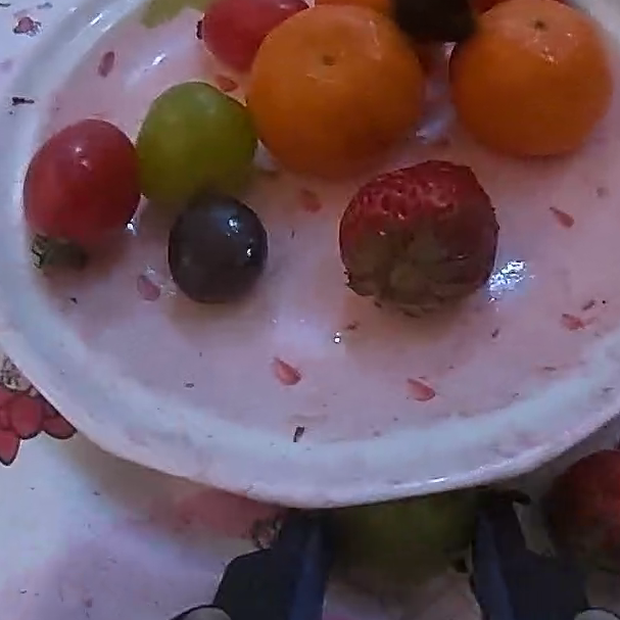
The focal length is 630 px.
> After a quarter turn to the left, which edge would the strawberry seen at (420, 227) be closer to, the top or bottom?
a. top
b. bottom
a
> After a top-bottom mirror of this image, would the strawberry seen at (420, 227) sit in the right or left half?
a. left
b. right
b
